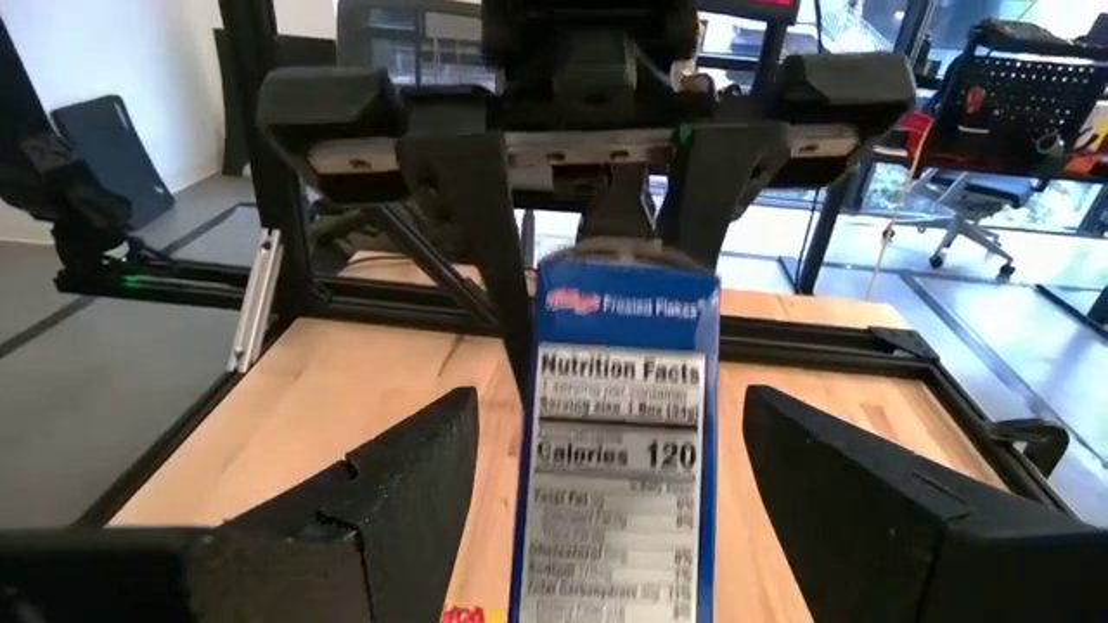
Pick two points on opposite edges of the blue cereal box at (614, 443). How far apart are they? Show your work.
Actual span ~ 4.1 cm
Edge pixels: (524, 440), (715, 447)
Apparent span = sqrt((715 - 524)**2 + (447 - 440)**2) = 191 px
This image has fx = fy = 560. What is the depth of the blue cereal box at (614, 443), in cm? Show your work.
Depth = focal length * actual span / apparent span = 560 * 4.1 / 191 = 12.0 cm
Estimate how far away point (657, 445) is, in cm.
11.8
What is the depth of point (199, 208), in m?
3.124
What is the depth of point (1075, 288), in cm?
301.2
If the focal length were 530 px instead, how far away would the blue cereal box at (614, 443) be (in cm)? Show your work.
Depth = focal length * actual span / apparent span = 530 * 4.1 / 191 = 11.4 cm
